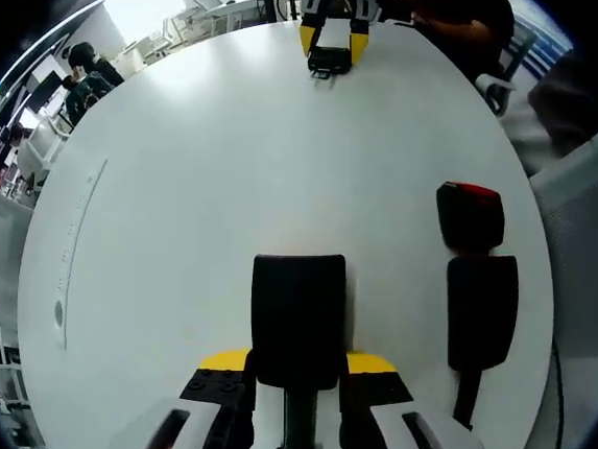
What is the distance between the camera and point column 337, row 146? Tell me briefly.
The camera is 0.177m from point column 337, row 146.

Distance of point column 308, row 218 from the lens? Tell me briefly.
I'd say 0.155m.

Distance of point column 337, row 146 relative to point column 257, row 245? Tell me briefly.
Looks like 0.104m.

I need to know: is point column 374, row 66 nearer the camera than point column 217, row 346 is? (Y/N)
N.

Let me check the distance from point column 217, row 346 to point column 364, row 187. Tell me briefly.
~0.156m

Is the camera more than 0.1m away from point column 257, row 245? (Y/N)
Y.

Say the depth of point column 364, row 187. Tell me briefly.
I'd estimate 0.160m.

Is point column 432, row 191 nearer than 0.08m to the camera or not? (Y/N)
N.

